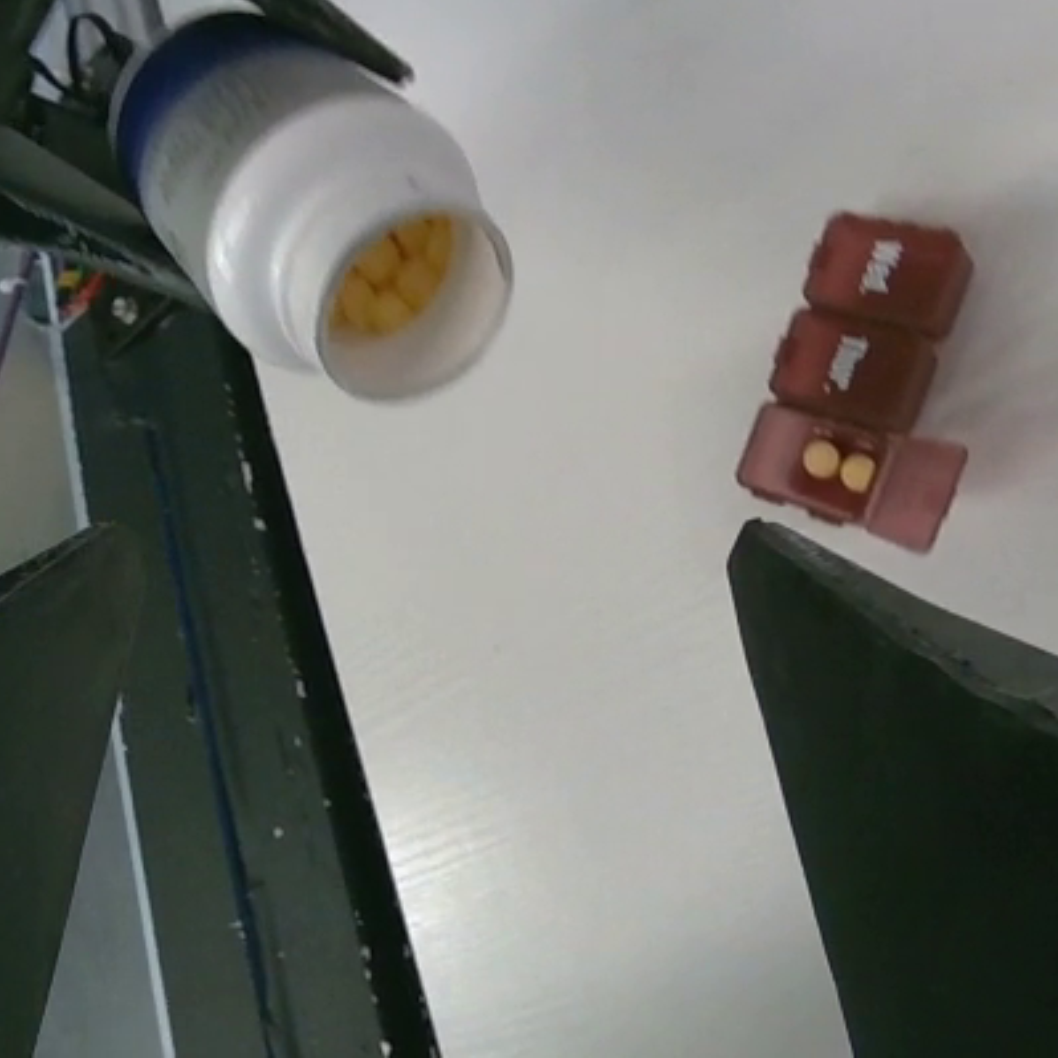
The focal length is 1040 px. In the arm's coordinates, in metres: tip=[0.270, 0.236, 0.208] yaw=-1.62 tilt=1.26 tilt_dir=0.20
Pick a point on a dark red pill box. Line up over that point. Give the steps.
Dark red pill box: at (881, 269)
Going straight down, the gripper lands at: (850, 634)
Error right in the image ≈ 0.027 m
Error up in the image ≈ 0.096 m
Image right, in the arm's axes = (cos(yaw), sin(yaw)) = (cos(-1.62), sin(-1.62)) = (-0.049, -0.999)
Image up, in the arm's axes = (-sin(yaw), cos(yaw)) = (0.999, -0.049)
Move = error right * image right + error up * image up = 0.027 * (-0.049, -0.999) + 0.096 * (0.999, -0.049) = (0.095, -0.032) m
Goal = tip + move = (0.270, 0.236) + (0.095, -0.032) = (0.365, 0.204) m
Distance to move = sqrt(0.095^2 + (-0.032)^2) = 0.100 m
Lined up before the move (within 0.02 m)? 0.100 >= 0.02, so no
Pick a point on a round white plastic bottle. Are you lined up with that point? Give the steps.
Round white plastic bottle: at (308, 197)
Going straight down, the gripper lands at: (850, 634)
Error right in the image ≈ -0.012 m
Error up in the image ≈ 0.052 m
Image right, in the arm's axes = (cos(yaw), sin(yaw)) = (cos(-1.62), sin(-1.62)) = (-0.049, -0.999)
Image up, in the arm's axes = (-sin(yaw), cos(yaw)) = (0.999, -0.049)
Move = error right * image right + error up * image up = -0.012 * (-0.049, -0.999) + 0.052 * (0.999, -0.049) = (0.053, 0.009) m
Goal = tip + move = (0.270, 0.236) + (0.053, 0.009) = (0.323, 0.245) m
Distance to move = sqrt(0.053^2 + 0.009^2) = 0.054 m
Lined up (within 0.02 m)? 0.054 >= 0.02, so no
